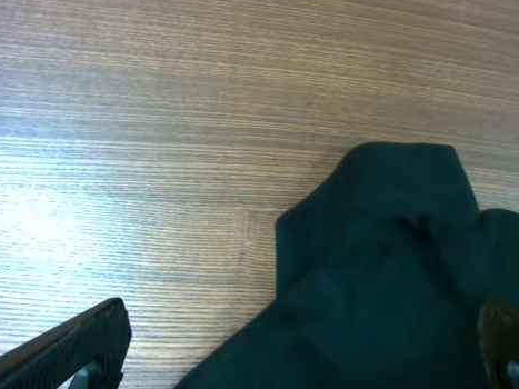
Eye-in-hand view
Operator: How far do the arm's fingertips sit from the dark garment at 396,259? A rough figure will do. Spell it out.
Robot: one hundred sixty-two millimetres
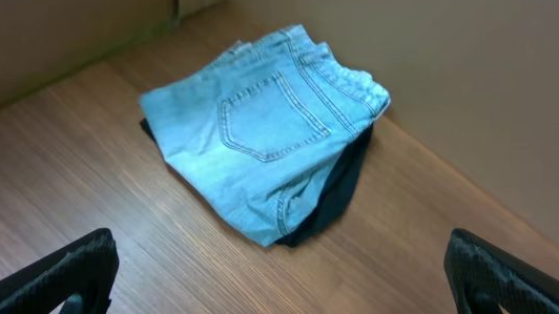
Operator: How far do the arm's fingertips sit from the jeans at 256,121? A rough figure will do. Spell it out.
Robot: three hundred ninety-four millimetres
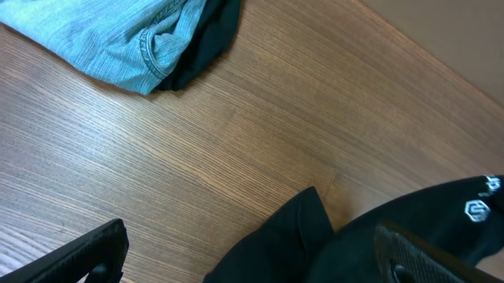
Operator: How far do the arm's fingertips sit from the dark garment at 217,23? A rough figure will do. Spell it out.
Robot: two hundred eighty-nine millimetres
